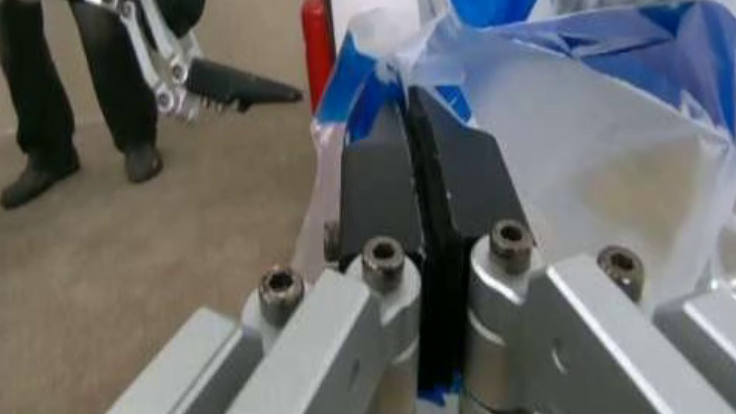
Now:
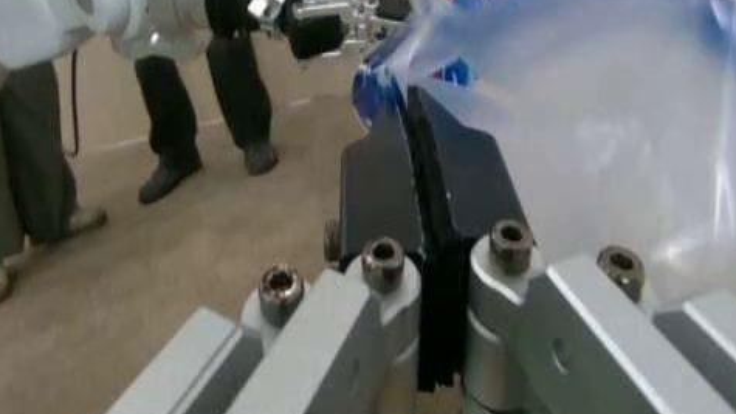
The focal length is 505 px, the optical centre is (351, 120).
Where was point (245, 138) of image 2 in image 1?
[126, 142]
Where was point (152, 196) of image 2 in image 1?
[17, 199]
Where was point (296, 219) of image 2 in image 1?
[169, 236]
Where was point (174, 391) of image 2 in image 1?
on the gripper
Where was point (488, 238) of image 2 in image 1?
on the gripper
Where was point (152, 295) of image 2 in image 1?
out of view
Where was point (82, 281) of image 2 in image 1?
out of view
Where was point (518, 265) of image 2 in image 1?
on the gripper
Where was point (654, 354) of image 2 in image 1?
on the gripper
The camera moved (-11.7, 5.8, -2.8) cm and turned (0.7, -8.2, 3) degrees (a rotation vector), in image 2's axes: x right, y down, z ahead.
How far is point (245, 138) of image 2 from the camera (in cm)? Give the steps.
Same point in image 1: (126, 142)
Lens distortion: small
With the camera's turn undone = (126, 142) rotated by (-0.7, 8.2, -3) degrees = (209, 156)
Disparity in x = 209 - 245 = -36 px
Pixels from centre = 209 - 351 = -142 px
Depth = (focal length * move right - pixels from centre * move ahead) / disparity = (505 * (-11.7) - (-142) * (-2.8)) / (-36) = (-5908.5 - 397.6) / (-36) = -6306.1 / (-36) = 175.2 cm
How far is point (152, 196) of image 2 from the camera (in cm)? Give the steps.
Same point in image 1: (17, 199)
Lens distortion: small, but non-square pixels can throw off triangulation
Depth by eye ~ 170.1 cm
